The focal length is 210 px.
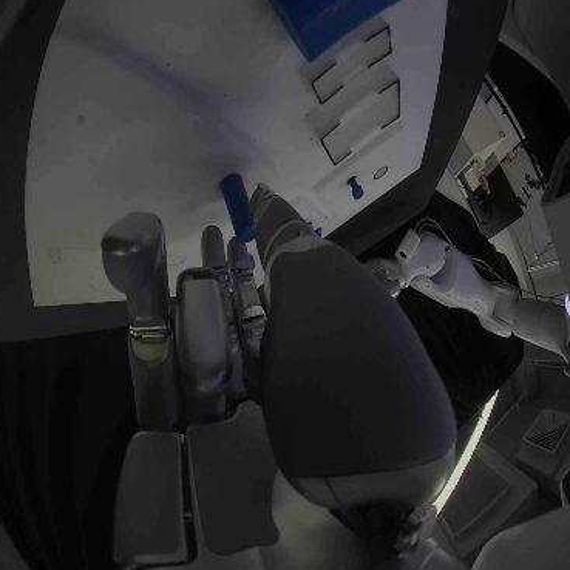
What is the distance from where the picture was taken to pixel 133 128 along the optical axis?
79 millimetres

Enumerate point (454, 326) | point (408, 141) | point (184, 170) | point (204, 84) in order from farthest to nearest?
point (454, 326) → point (408, 141) → point (184, 170) → point (204, 84)

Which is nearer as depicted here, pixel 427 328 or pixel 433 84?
pixel 433 84

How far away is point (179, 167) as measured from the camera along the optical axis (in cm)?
11.6

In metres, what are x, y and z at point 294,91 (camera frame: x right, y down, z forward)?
(0.005, -0.098, 0.109)

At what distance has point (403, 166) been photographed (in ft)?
0.869

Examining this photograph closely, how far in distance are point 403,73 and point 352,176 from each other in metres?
0.112

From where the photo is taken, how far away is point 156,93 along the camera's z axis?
7.2 centimetres

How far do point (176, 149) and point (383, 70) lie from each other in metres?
0.139

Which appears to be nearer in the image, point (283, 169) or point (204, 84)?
point (204, 84)

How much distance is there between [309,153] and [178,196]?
0.112 m

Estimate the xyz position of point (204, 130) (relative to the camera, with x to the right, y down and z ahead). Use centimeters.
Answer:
(-4.8, -7.3, 10.5)

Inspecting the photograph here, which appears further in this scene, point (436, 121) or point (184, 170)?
point (436, 121)

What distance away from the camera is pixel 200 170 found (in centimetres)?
12.6

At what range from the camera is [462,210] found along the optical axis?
43.35 inches

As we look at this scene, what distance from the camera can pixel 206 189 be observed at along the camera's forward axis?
143mm

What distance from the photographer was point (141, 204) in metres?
0.120

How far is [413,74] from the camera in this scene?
0.121m

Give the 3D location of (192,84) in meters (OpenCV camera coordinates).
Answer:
(-0.047, -0.079, 0.079)

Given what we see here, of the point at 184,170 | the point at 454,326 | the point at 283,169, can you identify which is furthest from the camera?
the point at 454,326

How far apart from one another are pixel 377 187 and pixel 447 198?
137.4 cm
